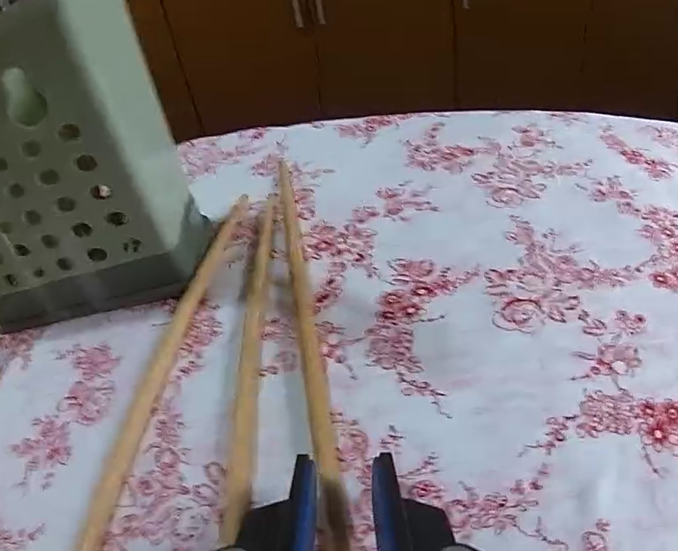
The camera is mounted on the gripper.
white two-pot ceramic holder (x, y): Can't see any white two-pot ceramic holder.
spatial distance the green perforated utensil holder at (38, 191) to the spot at (209, 475) (m): 0.126
